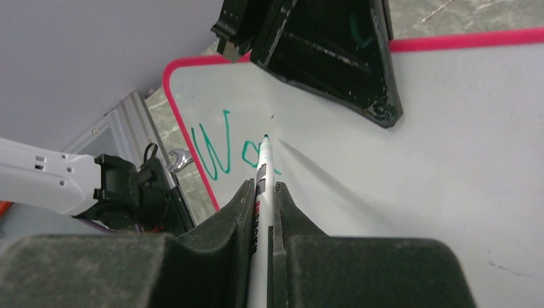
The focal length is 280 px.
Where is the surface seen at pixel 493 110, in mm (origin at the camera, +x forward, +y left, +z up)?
(138, -109, 22)

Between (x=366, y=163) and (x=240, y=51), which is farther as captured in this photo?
(x=366, y=163)

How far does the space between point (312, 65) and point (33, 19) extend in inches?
20.96

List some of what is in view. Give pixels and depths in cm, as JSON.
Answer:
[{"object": "white marker", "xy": [264, 161], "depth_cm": 15.6}]

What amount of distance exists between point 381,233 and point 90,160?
13.52 inches

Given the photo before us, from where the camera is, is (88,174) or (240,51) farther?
(88,174)

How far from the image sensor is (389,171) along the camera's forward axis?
0.18m

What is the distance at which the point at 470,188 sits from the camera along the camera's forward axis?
0.557ft

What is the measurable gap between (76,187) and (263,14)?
308 mm

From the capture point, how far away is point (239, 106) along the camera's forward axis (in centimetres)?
19.5

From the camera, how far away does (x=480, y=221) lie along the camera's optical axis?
0.599 feet

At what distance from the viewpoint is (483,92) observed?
5.33 inches

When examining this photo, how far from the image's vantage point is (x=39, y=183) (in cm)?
28.9

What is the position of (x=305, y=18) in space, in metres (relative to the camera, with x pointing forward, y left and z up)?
(0.129, -0.013, 0.063)

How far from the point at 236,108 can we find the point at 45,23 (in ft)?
1.54

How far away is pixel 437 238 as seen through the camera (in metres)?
0.20

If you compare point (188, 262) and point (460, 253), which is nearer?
point (188, 262)

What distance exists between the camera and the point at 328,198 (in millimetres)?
215
